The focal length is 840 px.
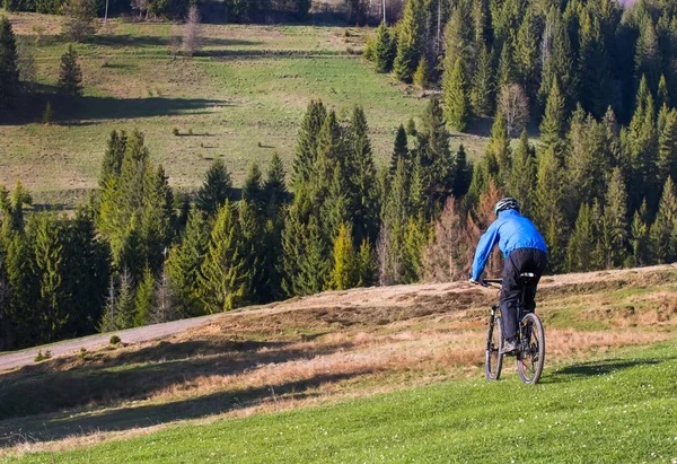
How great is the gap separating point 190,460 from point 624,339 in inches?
670

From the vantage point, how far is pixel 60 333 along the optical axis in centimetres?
7938

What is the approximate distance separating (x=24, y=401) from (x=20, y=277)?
48.0 meters

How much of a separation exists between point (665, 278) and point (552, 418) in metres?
36.0

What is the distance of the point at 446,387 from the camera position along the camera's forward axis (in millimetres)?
17875

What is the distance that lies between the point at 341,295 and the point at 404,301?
386 inches

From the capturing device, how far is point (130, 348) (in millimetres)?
43844

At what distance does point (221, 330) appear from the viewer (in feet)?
164

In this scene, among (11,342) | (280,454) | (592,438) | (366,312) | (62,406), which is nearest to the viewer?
(592,438)

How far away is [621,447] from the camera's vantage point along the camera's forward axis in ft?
33.7

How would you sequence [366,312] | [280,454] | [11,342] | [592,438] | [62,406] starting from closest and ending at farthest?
[592,438], [280,454], [62,406], [366,312], [11,342]

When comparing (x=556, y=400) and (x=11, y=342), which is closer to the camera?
(x=556, y=400)

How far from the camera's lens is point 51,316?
261ft

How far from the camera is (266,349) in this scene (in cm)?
4100

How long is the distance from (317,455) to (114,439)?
25.2 feet

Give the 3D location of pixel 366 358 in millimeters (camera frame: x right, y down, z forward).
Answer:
(1018, 4656, 31047)

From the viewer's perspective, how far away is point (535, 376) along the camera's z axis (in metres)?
15.0

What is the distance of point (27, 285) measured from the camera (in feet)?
260

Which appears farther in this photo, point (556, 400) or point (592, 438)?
point (556, 400)

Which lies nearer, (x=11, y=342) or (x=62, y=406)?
(x=62, y=406)

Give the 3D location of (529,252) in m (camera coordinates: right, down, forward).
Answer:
(3.25, 0.35, 14.34)

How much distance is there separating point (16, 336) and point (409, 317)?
46.6 metres

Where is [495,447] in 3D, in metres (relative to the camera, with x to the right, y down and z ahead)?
(2.07, 2.83, 11.08)
